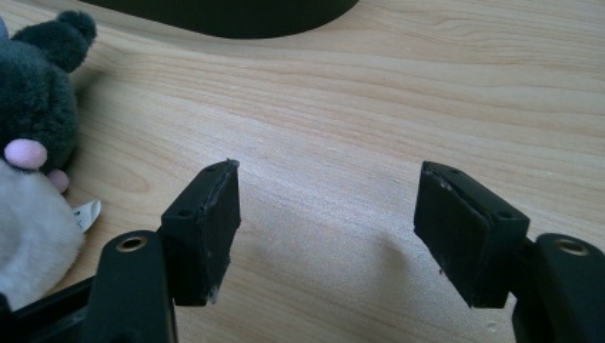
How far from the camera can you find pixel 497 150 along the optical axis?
13.6cm

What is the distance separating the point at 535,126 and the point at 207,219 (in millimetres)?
153

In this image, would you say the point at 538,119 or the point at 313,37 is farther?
the point at 313,37

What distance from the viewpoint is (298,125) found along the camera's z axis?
0.468 ft

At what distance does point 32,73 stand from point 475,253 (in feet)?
0.47

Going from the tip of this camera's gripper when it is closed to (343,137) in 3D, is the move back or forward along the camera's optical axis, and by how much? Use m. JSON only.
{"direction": "forward", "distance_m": 0.027}

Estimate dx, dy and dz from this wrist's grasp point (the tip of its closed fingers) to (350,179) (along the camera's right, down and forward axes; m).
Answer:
(0.011, -0.003, 0.016)

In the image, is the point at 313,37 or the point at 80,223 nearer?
the point at 80,223

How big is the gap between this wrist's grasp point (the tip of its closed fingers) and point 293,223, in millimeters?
19

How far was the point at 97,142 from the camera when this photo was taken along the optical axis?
13.7 centimetres

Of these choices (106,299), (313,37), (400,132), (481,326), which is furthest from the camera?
(313,37)

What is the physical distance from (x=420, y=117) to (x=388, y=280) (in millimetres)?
77

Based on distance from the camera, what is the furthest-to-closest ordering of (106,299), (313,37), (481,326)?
(313,37) > (481,326) > (106,299)

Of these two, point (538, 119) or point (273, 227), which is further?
point (538, 119)

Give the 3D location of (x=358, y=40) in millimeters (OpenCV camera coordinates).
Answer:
(32, -72, 172)

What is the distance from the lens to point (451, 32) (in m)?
0.18

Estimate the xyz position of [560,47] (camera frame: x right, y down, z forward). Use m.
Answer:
(0.143, -0.068, 0.171)

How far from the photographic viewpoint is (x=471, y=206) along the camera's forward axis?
70mm

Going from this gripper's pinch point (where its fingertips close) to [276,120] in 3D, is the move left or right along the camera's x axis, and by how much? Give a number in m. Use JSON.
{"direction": "left", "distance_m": 0.021}

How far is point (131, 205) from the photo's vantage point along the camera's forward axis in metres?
0.12

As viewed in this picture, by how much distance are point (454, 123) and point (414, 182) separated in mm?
39

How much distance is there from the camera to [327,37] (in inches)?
6.80

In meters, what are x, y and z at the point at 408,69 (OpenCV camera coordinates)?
(0.056, -0.053, 0.161)

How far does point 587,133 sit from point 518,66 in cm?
4.7

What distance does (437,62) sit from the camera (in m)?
0.16

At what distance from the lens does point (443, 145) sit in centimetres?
13.8

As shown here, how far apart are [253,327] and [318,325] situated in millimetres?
22
